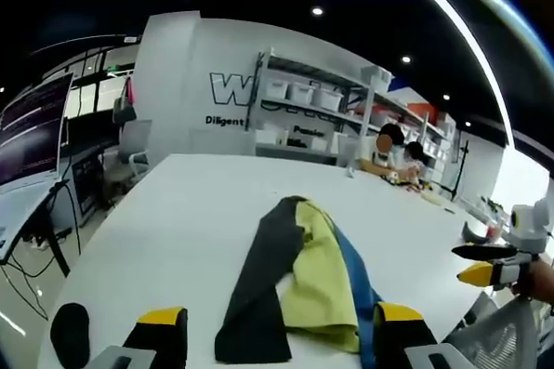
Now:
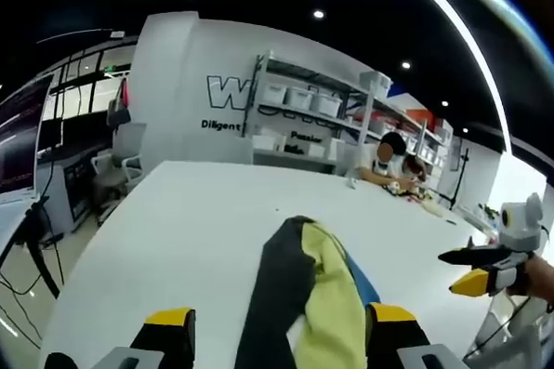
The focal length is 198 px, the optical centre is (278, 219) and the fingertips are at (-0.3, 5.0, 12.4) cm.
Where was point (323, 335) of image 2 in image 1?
[307, 286]
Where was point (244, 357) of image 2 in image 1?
[235, 303]
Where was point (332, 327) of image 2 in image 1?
[315, 280]
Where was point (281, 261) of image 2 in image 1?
[275, 232]
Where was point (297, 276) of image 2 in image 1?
[288, 243]
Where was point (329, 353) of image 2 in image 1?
[311, 300]
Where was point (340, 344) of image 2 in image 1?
[321, 293]
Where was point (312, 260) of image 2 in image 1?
[302, 229]
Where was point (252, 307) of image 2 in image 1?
[246, 265]
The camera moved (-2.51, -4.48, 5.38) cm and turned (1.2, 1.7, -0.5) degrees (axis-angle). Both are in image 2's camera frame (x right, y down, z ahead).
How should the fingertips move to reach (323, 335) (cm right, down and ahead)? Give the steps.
Match in image 1: (307, 286)
Lens distortion: too large to triangulate
Estimated depth ≈ 21.9 cm
Right of the camera ≈ 5.8 cm
Down from the camera ≈ 14.9 cm
Offset = (right, down, depth) - fingertips = (5.8, 14.9, 21.9) - (-0.3, 5.0, 12.4) = (6.1, 9.9, 9.5) cm
Between the fingers? no
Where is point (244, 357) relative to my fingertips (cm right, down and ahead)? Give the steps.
Match in image 1: (235, 303)
Lens distortion: too large to triangulate
Estimated depth ≈ 18.9 cm
Right of the camera ≈ -4.1 cm
Down from the camera ≈ 16.2 cm
Offset = (right, down, depth) - fingertips = (-4.1, 16.2, 18.9) - (-0.3, 5.0, 12.4) = (-3.8, 11.2, 6.5) cm
Between the fingers? no
